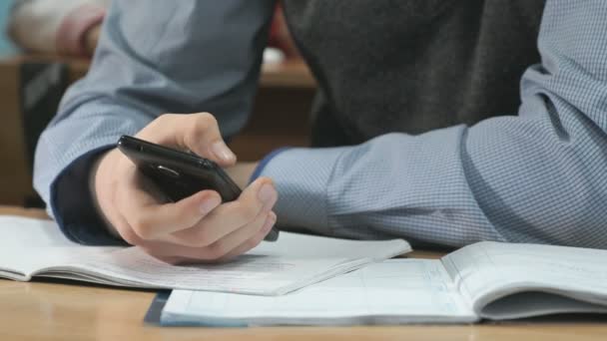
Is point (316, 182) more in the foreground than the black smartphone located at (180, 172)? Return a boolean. false
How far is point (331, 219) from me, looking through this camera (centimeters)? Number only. 103.5
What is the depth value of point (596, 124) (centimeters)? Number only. 96.2
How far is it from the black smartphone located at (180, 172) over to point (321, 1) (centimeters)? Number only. 44.3
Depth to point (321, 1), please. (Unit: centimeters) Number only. 125.1
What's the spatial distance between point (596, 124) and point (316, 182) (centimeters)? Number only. 23.2
